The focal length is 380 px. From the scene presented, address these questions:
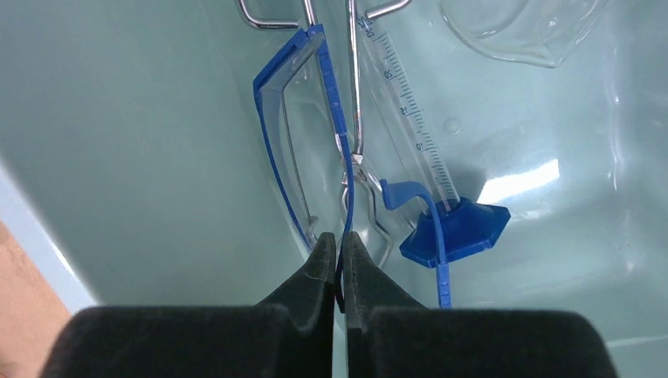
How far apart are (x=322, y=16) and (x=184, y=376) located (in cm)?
18.7

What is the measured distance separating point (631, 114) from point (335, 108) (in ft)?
0.48

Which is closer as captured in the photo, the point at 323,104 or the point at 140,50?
the point at 140,50

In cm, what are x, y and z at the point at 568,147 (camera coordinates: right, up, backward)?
(12.4, 2.2, -19.6)

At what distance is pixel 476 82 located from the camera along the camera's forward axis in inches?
7.53

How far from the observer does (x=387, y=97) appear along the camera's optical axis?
0.20 m

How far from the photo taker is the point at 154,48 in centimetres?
12.1

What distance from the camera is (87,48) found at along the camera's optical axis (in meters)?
0.10

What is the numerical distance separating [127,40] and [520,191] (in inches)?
7.68

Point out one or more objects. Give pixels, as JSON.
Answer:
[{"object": "goggles", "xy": [285, 99]}]

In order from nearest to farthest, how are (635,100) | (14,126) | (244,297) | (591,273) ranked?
1. (14,126)
2. (244,297)
3. (635,100)
4. (591,273)

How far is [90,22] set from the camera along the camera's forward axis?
10.0 cm

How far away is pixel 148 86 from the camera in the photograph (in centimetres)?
11.6

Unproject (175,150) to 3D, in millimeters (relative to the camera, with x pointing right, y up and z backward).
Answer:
(-50, 12, -122)

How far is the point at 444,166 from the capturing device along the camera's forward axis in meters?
0.21

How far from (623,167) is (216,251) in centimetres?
20.6

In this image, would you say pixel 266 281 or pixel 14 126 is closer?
pixel 14 126

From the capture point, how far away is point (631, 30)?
16.9 cm
